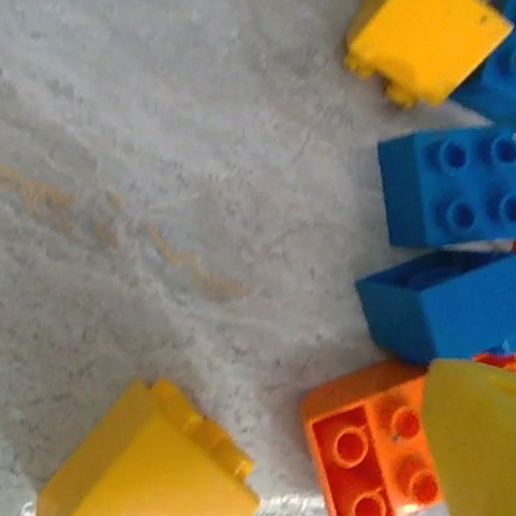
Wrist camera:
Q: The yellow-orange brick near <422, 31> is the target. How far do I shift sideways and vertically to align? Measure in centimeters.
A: 6.1 right, 4.1 up
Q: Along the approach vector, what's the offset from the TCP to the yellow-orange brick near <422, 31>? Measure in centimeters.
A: 8.5
